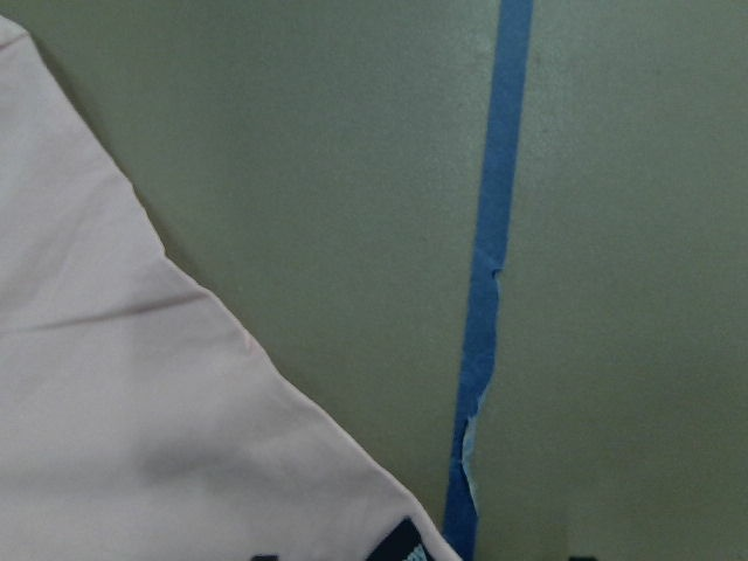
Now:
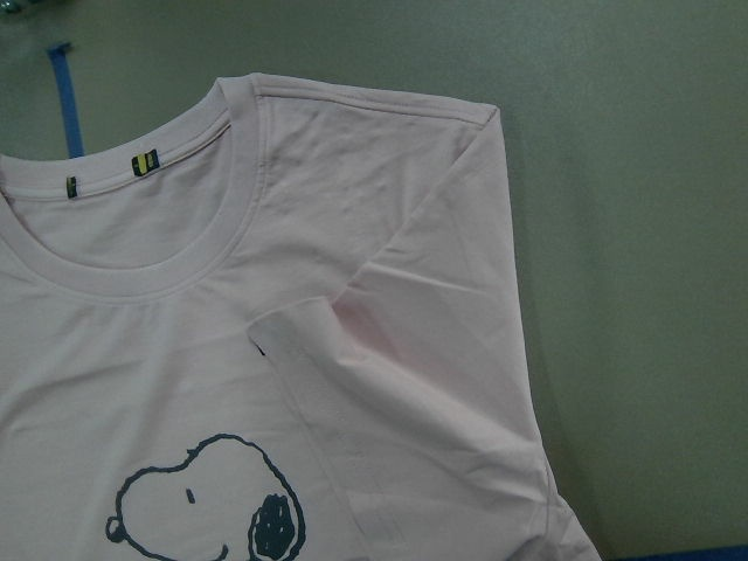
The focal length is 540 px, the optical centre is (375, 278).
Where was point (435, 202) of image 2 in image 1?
out of view
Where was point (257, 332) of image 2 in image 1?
out of view
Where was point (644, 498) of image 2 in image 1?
out of view
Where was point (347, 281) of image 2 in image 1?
out of view
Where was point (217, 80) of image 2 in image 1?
out of view
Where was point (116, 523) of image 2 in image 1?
out of view
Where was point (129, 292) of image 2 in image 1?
out of view
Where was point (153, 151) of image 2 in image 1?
out of view
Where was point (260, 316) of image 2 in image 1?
out of view
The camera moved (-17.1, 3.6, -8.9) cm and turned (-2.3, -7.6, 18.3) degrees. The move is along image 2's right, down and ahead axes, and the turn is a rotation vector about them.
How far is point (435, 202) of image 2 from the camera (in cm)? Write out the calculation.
In image 1: out of view, so can't triangulate
Depth by eye ≈ 28.5 cm
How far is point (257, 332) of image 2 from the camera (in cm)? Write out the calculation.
In image 1: out of view, so can't triangulate
Depth by eye ≈ 30.1 cm
